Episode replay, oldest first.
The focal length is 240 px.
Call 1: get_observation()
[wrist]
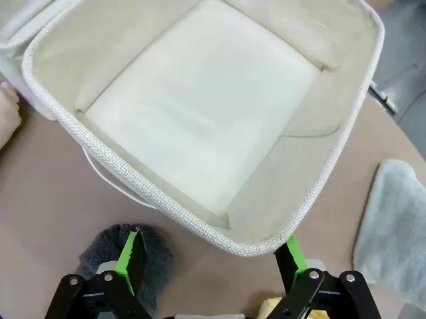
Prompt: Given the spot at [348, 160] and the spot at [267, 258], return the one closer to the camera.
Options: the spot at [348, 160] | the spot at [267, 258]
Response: the spot at [267, 258]

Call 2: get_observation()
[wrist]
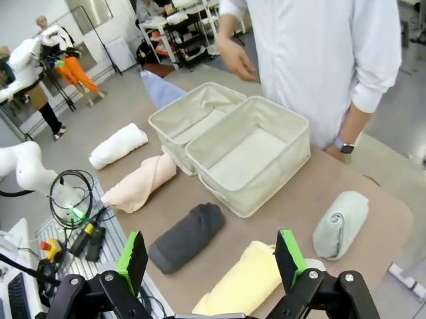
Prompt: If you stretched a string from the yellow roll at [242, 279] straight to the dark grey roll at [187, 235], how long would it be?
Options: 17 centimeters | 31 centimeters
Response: 17 centimeters

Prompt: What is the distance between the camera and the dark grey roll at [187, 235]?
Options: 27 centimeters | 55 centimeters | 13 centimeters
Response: 55 centimeters

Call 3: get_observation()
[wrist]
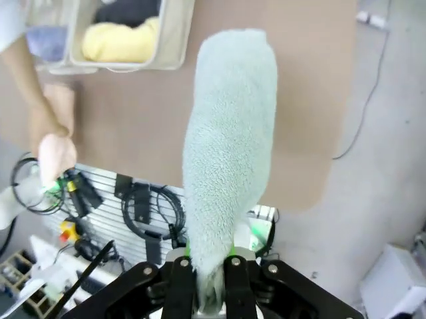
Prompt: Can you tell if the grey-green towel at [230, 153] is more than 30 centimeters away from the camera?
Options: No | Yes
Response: No

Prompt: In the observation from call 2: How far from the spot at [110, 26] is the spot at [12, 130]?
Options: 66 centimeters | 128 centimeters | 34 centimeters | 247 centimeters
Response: 247 centimeters

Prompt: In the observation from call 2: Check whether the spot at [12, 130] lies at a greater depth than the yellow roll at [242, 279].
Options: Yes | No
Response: Yes

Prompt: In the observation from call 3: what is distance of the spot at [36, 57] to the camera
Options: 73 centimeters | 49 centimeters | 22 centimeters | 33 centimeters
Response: 49 centimeters

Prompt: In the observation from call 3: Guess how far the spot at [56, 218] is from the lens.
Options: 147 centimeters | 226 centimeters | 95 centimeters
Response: 95 centimeters

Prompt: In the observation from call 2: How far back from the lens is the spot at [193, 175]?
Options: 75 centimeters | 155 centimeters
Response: 75 centimeters

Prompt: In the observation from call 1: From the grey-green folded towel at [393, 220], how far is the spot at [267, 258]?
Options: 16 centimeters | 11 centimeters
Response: 16 centimeters

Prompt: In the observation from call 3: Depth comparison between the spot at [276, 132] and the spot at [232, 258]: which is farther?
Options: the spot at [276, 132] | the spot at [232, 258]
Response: the spot at [276, 132]

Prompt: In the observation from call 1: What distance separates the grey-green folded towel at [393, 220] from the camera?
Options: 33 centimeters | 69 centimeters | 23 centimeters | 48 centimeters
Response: 23 centimeters

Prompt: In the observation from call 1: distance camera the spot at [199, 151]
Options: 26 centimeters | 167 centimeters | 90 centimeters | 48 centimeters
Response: 26 centimeters

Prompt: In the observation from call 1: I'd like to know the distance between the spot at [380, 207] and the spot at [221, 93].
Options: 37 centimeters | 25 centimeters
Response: 25 centimeters

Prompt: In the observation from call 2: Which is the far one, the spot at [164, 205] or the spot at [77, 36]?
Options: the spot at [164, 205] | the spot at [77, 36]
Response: the spot at [77, 36]

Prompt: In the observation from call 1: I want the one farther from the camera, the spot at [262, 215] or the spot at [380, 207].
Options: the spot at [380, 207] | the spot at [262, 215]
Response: the spot at [380, 207]

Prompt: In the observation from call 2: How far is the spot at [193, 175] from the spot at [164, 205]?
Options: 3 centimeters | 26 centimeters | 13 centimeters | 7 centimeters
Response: 13 centimeters

